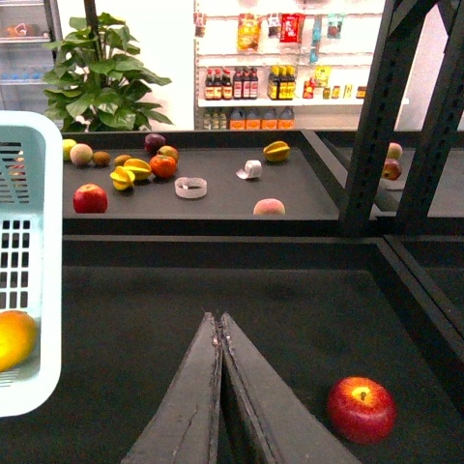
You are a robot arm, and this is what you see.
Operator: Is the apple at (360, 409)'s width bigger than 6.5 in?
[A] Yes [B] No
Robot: [B]
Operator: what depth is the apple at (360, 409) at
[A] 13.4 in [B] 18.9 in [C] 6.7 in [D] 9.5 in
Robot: [B]
